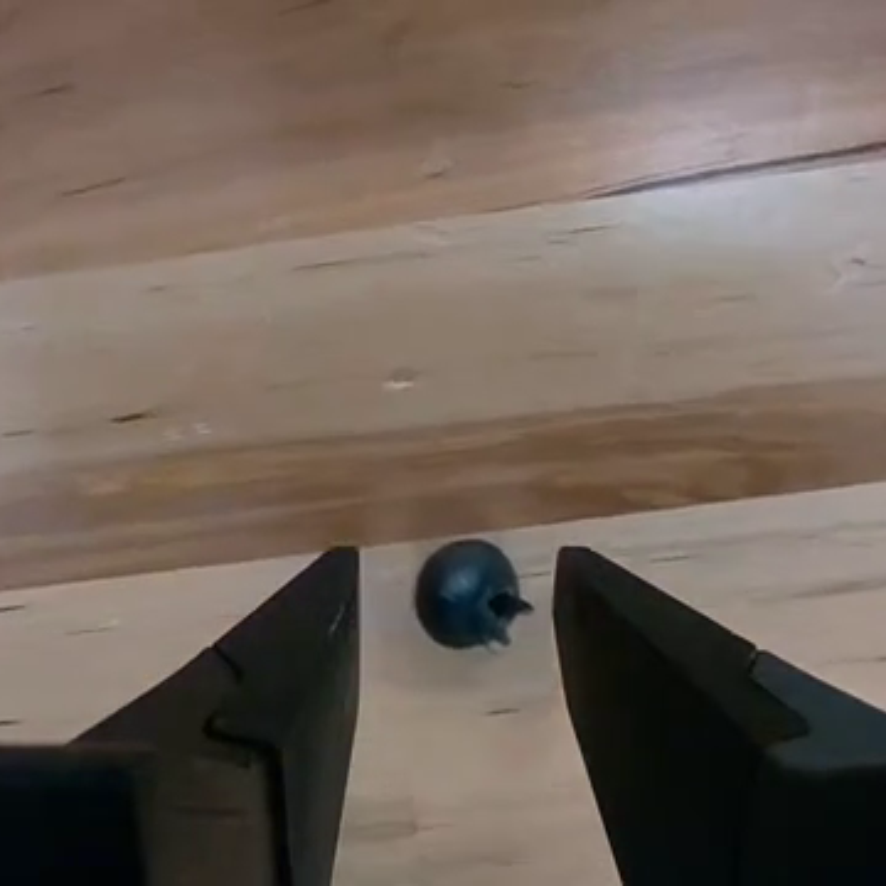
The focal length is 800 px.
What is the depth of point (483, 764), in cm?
13.1
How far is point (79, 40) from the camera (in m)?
0.090
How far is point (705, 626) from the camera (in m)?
0.081
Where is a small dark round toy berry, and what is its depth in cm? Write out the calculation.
Position in the image: (468, 582)
Edges: (445, 548), (490, 644)
Span in the image = √((490 - 445)² + (644 - 548)²) = 106 px
Physical span ≈ 1.6 cm
Distance = focal length · physical span / span in the image = 800 · 1.6 / 106 = 12.1 cm
